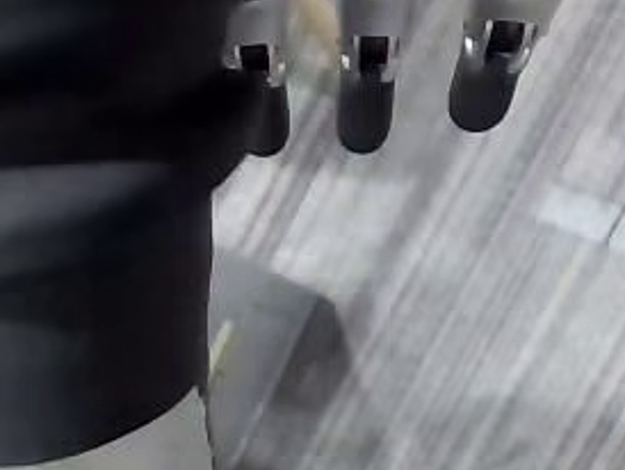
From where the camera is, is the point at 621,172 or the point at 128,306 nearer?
the point at 128,306

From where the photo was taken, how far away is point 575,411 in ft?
1.786

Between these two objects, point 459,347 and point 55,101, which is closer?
point 55,101

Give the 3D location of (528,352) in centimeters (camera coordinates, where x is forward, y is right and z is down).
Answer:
(56.9, 17.8, 9.8)

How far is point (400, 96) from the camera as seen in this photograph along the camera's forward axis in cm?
68.0

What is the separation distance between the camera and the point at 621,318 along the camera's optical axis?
55.1cm

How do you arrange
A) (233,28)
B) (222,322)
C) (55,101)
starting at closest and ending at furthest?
(55,101) → (233,28) → (222,322)

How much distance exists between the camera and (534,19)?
0.146 meters

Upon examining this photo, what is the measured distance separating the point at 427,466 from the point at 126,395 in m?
0.569

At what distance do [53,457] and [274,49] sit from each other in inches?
4.27

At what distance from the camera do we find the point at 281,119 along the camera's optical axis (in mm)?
152

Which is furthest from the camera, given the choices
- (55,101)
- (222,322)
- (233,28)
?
(222,322)

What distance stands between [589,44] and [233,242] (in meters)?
0.374

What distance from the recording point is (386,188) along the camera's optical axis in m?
0.660

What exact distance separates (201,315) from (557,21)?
64.5 centimetres

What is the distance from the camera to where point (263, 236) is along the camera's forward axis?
2.303ft

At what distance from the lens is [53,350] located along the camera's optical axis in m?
0.046

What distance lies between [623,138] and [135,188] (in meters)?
0.604

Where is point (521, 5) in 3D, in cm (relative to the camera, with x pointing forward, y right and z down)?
(13.9, 4.0, -4.4)

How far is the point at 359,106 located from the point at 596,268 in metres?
0.458

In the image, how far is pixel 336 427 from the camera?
24.33 inches

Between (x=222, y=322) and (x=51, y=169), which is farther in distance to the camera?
(x=222, y=322)

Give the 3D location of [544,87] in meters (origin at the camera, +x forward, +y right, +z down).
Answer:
(0.623, 0.201, -0.126)
